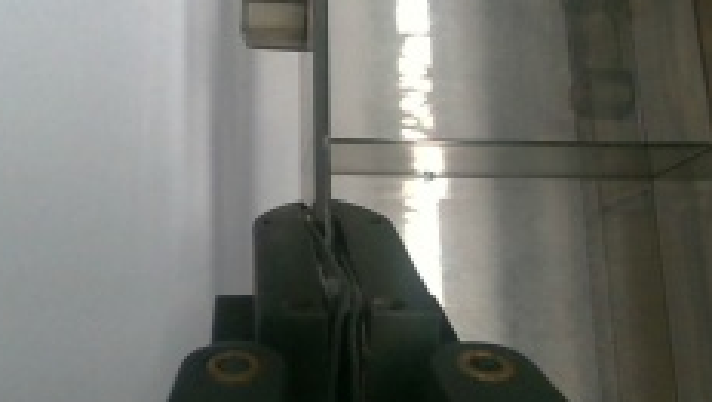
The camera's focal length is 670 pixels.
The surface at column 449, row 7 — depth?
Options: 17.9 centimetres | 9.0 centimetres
17.9 centimetres
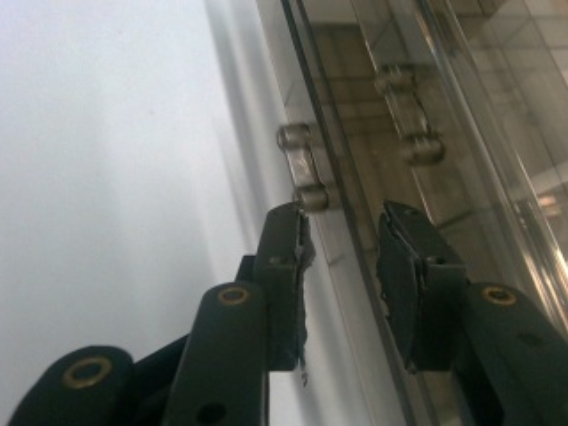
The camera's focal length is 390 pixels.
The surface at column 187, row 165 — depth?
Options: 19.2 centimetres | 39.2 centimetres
19.2 centimetres
